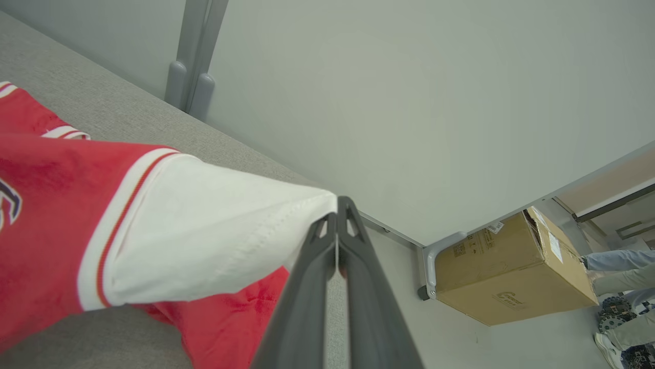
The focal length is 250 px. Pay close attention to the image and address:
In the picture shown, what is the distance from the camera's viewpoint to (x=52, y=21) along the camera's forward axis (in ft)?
1.628

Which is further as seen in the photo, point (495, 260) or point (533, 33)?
point (495, 260)

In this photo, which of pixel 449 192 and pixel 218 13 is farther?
pixel 449 192

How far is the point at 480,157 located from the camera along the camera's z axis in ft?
2.000

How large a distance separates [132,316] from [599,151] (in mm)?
828

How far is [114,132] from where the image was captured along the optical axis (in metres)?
0.244

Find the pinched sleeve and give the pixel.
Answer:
[204,241]

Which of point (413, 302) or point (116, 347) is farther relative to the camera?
point (413, 302)

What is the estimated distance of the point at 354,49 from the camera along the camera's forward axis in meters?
0.497

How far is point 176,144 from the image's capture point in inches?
11.02

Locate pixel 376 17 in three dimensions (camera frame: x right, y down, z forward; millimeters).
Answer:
(88, -298, 451)

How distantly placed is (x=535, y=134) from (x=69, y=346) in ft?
2.506

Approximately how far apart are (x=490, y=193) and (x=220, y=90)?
74.2cm

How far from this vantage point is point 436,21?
44.0 cm

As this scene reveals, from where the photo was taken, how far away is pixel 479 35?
44.2 cm

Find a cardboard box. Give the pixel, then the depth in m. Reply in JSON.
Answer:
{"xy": [511, 267], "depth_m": 0.715}

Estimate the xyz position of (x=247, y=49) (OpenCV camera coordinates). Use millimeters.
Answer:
(-167, -278, 525)

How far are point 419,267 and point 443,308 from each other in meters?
0.173

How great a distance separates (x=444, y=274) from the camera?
3.001ft
